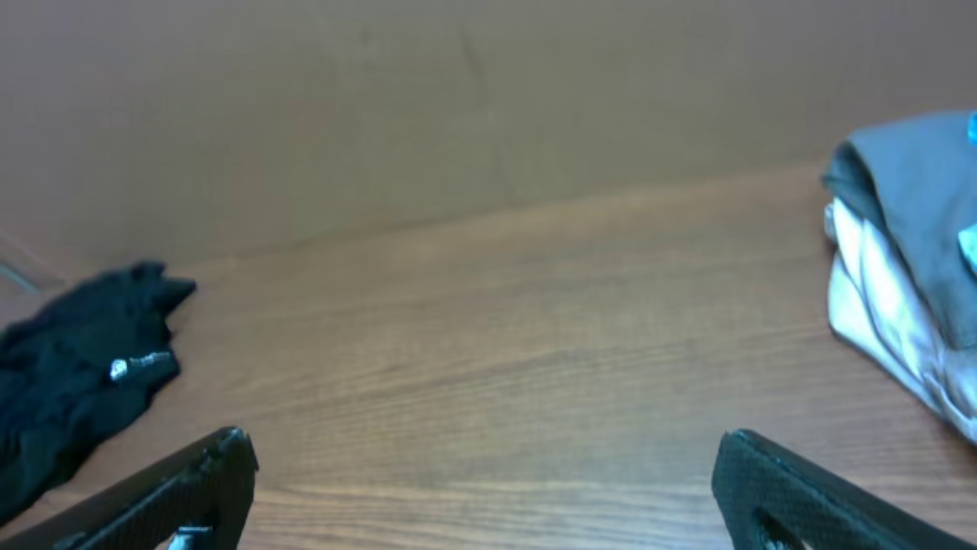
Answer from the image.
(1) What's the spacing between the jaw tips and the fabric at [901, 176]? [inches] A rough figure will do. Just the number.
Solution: 16
